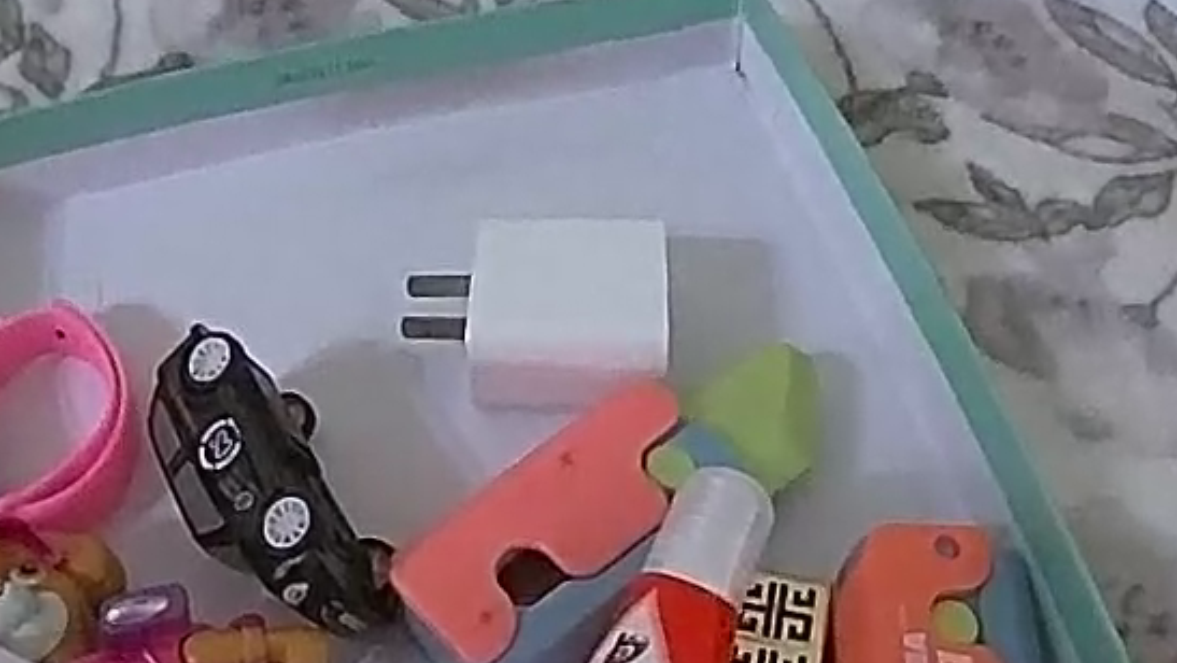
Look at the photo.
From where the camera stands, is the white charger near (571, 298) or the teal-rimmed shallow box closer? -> the white charger
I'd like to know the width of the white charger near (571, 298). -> 4.2 cm
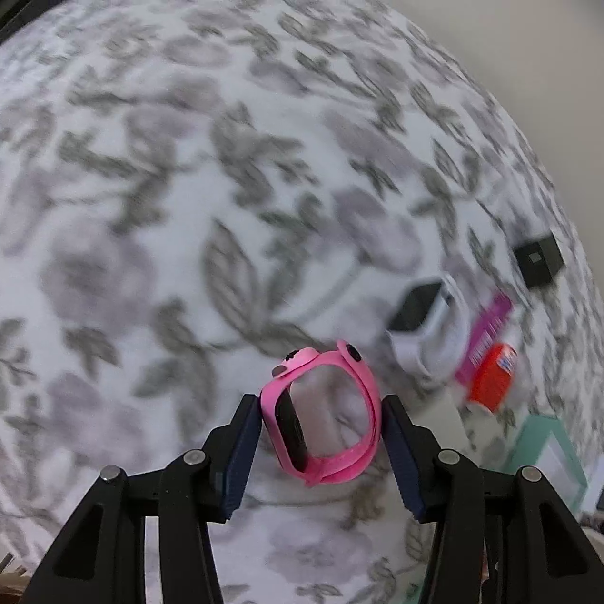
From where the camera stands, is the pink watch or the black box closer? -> the pink watch
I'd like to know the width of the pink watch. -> 4.8 cm
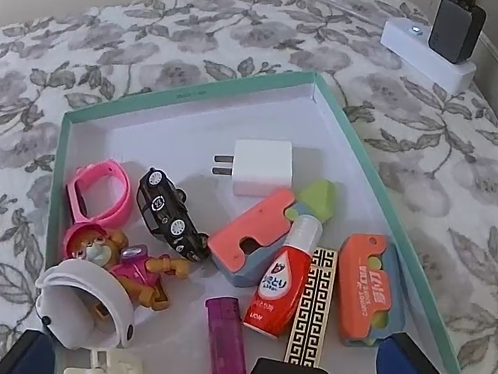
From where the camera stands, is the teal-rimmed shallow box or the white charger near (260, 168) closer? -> the white charger
